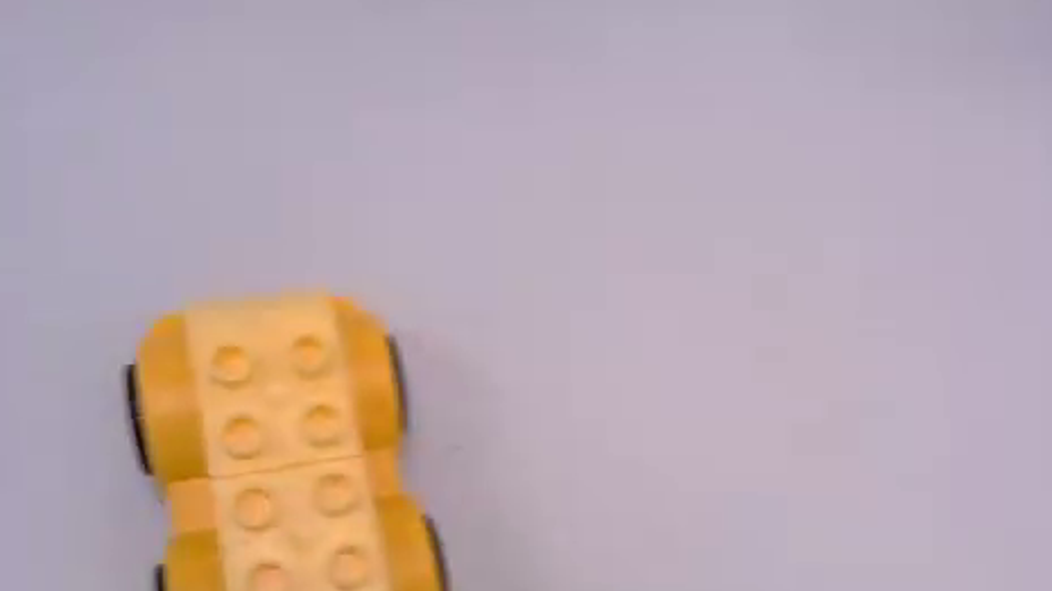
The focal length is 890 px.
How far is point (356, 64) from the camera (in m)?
0.272
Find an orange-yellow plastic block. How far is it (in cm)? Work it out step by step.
Location: (302, 578)
Endpoints: (173, 521), (397, 474)
Apparent size = √((397 − 173)² + (521 − 474)²) = 229 px
Real size ≈ 4.9 cm
Distance from the camera = focal length × real size / apparent size = 890 × 4.9 / 229 = 19.0 cm
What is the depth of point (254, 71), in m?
0.260
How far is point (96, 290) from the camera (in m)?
0.226
